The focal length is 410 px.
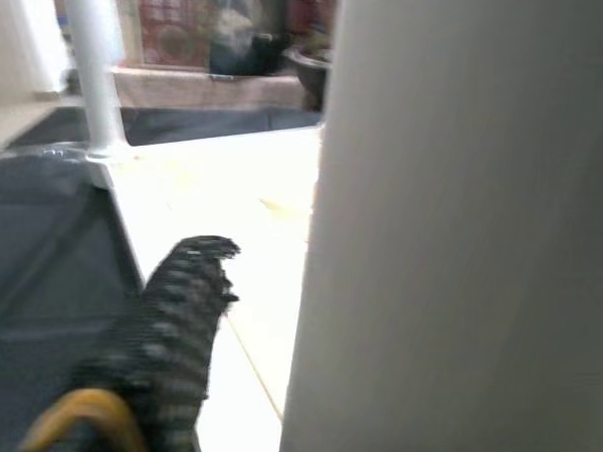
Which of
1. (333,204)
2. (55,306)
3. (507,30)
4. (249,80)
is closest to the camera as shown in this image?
(507,30)

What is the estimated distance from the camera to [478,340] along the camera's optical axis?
0.049 m

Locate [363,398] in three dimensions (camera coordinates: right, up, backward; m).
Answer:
(0.010, -0.027, -0.063)

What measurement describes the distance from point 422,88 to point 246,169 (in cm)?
40.4

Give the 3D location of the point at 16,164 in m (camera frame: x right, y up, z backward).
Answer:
(-0.345, 0.075, -0.488)

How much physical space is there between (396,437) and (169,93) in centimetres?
106.2

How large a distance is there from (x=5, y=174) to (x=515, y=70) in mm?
559

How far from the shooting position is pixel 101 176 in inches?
16.70

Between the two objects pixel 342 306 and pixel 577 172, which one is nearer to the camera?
pixel 577 172

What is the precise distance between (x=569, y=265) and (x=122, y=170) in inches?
16.92

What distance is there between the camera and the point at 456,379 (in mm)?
52

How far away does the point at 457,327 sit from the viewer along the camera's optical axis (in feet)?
0.164

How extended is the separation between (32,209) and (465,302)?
0.457 metres

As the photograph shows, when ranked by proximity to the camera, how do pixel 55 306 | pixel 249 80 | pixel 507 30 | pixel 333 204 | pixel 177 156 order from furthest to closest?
pixel 249 80 > pixel 177 156 > pixel 55 306 > pixel 333 204 > pixel 507 30

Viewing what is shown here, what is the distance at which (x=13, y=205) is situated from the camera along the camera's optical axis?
40.8 centimetres

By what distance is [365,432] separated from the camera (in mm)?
64

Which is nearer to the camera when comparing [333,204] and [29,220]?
[333,204]

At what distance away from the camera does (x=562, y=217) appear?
0.044 m

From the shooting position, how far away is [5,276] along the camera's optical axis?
31.6cm

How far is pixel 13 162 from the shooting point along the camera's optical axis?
493mm

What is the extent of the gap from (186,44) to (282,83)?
0.864 feet

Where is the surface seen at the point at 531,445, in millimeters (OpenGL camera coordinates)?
(30, -29, -54)

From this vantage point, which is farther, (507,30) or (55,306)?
(55,306)
